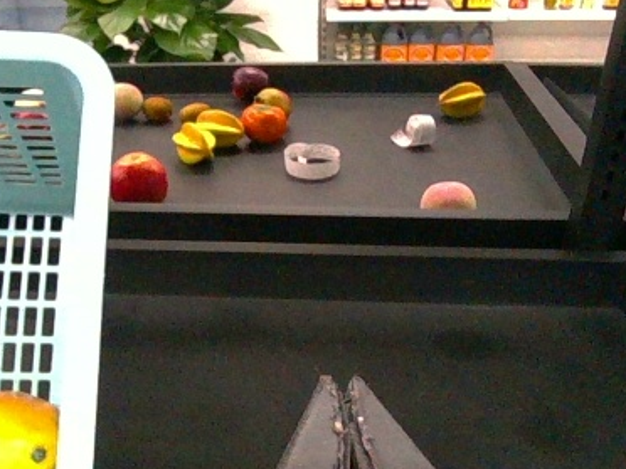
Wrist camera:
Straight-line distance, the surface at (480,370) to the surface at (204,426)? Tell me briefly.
About 30.9 cm.

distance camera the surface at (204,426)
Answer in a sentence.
The depth is 67.2 cm.

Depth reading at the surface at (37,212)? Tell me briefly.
Close to 53.8 cm.

